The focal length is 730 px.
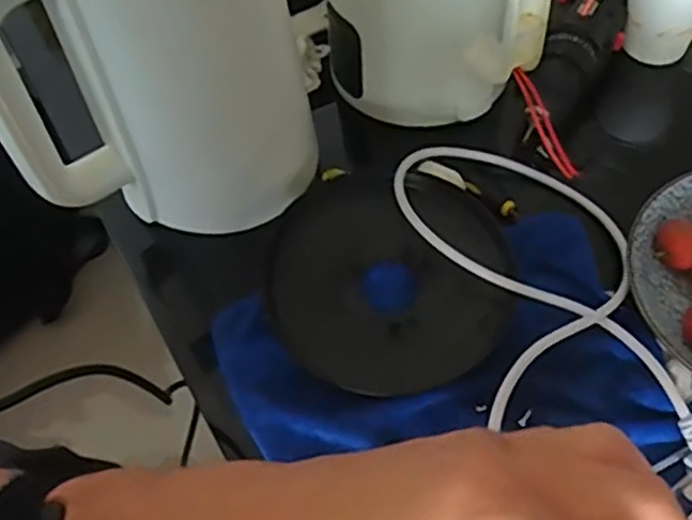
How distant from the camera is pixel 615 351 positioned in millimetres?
431

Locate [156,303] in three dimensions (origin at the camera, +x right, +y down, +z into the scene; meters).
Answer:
(-0.147, 0.034, 0.592)

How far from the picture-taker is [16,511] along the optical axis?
0.23 meters

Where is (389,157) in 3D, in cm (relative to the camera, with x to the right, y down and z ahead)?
(3.1, -7.0, 50.5)

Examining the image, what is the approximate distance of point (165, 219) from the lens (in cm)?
51.3

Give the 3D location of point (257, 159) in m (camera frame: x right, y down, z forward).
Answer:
(-0.056, -0.064, 0.477)

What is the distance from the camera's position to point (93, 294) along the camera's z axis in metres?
1.02

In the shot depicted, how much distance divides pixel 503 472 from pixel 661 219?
0.32 meters

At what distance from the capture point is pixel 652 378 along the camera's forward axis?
1.343 feet

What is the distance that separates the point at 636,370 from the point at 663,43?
0.29 meters

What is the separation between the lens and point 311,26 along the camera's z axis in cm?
63.4

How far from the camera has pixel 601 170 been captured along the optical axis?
0.66m

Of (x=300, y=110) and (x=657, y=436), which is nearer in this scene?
(x=657, y=436)

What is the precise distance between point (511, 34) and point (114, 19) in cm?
23.0

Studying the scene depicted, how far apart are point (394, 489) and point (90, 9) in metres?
0.30

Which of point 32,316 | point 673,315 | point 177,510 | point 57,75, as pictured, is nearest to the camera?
point 177,510

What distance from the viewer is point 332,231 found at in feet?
1.60

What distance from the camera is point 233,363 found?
1.490 feet

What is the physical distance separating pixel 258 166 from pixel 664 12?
13.13 inches

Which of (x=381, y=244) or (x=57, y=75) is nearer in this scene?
(x=381, y=244)

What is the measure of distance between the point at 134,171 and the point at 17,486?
0.910ft

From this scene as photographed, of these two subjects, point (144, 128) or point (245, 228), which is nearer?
point (144, 128)

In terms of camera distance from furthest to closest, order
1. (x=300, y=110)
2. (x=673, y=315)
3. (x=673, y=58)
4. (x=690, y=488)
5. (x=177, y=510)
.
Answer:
(x=673, y=58) → (x=300, y=110) → (x=673, y=315) → (x=690, y=488) → (x=177, y=510)
